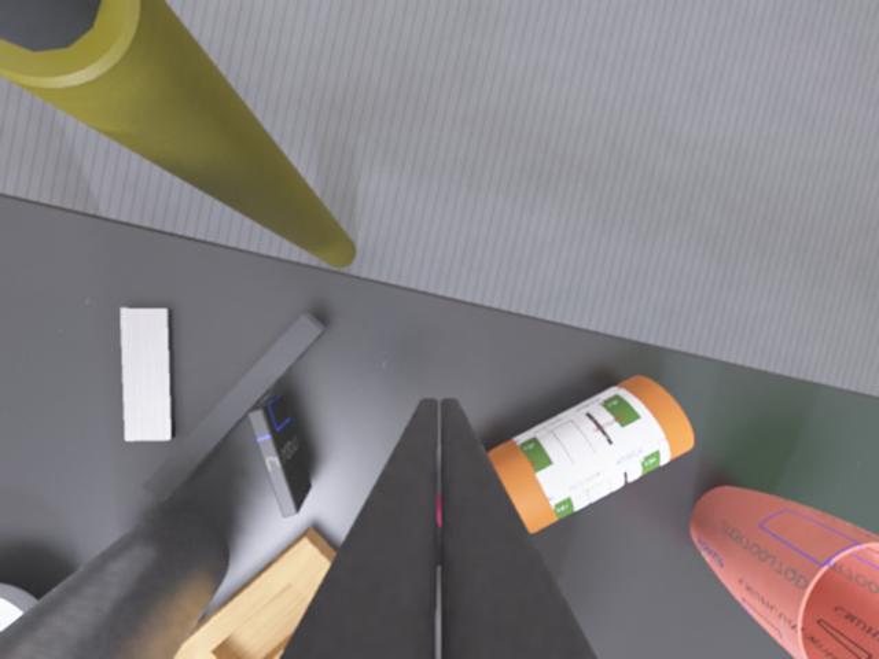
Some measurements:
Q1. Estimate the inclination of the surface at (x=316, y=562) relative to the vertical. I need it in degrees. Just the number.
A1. 89

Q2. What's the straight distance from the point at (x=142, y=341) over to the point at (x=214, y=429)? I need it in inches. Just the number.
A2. 2.5

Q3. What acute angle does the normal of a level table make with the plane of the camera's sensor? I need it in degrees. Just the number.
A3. 84

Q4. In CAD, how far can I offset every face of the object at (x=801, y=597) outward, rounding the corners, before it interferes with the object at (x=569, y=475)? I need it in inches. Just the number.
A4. 2.0

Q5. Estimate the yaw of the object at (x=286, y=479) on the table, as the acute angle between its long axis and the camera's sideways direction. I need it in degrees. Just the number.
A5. 74

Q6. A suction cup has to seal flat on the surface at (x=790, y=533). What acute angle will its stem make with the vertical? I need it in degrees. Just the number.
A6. 87

